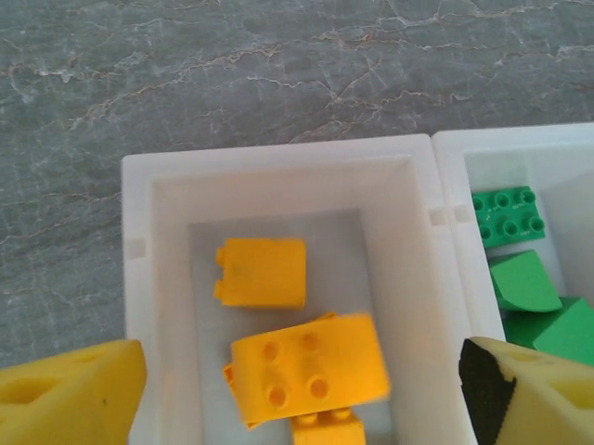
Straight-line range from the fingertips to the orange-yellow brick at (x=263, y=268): 8.2 cm.
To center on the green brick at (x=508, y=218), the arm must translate right.
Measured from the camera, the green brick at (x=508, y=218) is 20.2 cm away.
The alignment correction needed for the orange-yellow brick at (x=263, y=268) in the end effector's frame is 1.6 cm to the left and 2.3 cm down.
